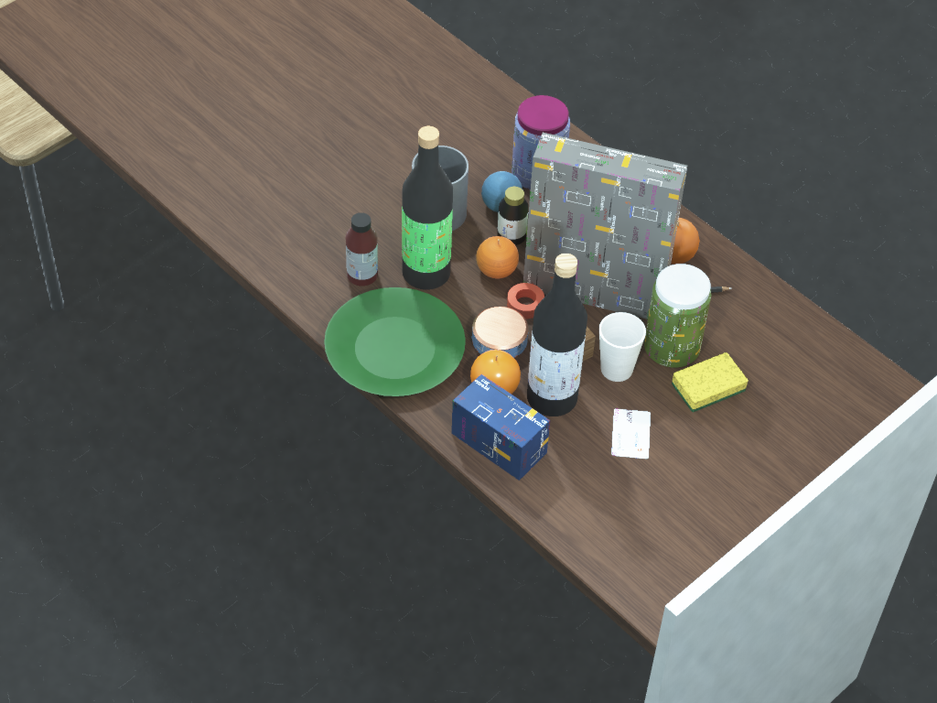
Operator: For this image, determine the depth of the box @ [602, 221]. Tell me briefly.
Robot: Estimated at 2.70 metres.
Operator: Camera distance of the card @ [630, 434]? Answer in a sentence.
Robot: That's 2.70 metres.
Operator: Please determine how far apart the box @ [602, 221] and the card @ [630, 434] are. Answer in a sentence.
Robot: It comes to 0.32 metres.
